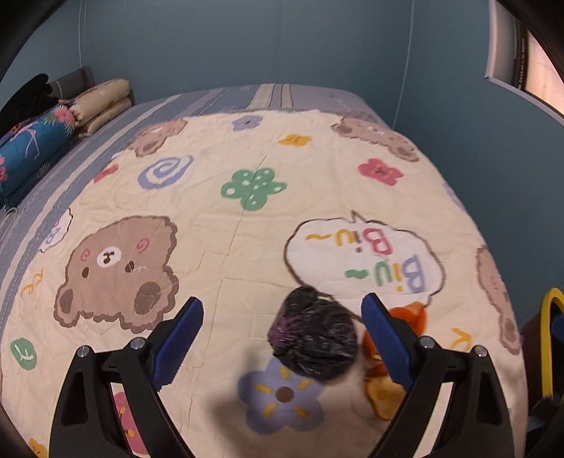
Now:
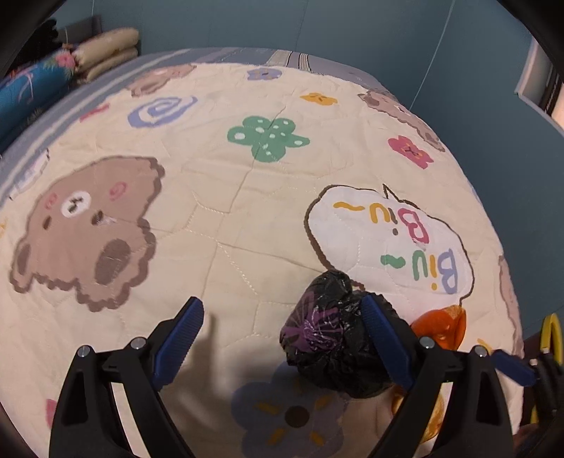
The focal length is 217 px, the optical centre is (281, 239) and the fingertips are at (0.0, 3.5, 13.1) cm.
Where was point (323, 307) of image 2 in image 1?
[290, 315]
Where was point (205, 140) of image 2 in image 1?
[204, 197]
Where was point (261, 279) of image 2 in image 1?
[253, 299]
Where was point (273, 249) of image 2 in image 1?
[261, 277]
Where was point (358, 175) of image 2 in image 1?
[328, 208]
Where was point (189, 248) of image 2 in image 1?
[202, 283]
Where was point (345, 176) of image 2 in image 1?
[316, 210]
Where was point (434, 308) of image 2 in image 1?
[396, 306]
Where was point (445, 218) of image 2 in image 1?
[412, 228]
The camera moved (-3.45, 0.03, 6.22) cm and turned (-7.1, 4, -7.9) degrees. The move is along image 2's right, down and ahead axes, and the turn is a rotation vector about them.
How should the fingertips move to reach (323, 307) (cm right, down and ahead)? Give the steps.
In image 1: (290, 315)
Lens distortion: small
Without the rotation = (290, 315) rotated by (7.1, -4, 7.9) degrees = (266, 286)
Parallax in x = 266 − 323 = -57 px
Pixels from centre = 266 − 281 = -15 px
Depth = (focal length × move right − pixels from centre × move ahead) / parallax = (217 × (-3.45) − (-15) × 6.22) / (-57) = (-748.65 − (-93.3)) / (-57) = -655.35 / (-57) = 11.5 cm
Right of the camera ≈ 2.3 cm
Down from the camera ≈ 3.8 cm
Offset = (right, down, depth) − fingertips = (2.3, 3.8, 11.5) − (0.0, 3.5, 13.1) = (2.3, 0.3, -1.6) cm
Between the fingers? maybe
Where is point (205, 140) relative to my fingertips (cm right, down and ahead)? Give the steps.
In image 1: (204, 197)
Lens distortion: too large to triangulate
Depth ≈ 22.2 cm
Right of the camera ≈ -8.9 cm
Down from the camera ≈ -11.5 cm
Offset = (right, down, depth) − fingertips = (-8.9, -11.5, 22.2) − (0.0, 3.5, 13.1) = (-8.9, -15.0, 9.1) cm
Between the fingers? no
